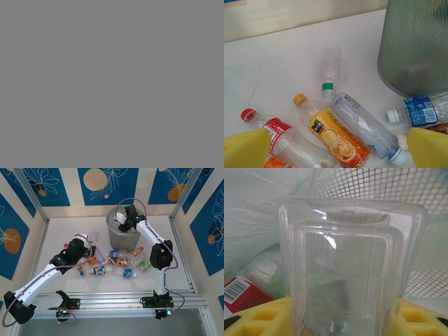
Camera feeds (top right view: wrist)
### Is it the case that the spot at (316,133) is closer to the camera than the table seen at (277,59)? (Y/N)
Y

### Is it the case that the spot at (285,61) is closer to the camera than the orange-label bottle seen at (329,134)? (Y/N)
N

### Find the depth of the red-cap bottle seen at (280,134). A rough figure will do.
27 centimetres

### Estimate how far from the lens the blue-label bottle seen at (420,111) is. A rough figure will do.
27 centimetres

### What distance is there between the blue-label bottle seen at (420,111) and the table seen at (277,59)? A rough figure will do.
43 centimetres

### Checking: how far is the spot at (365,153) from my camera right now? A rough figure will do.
25 centimetres

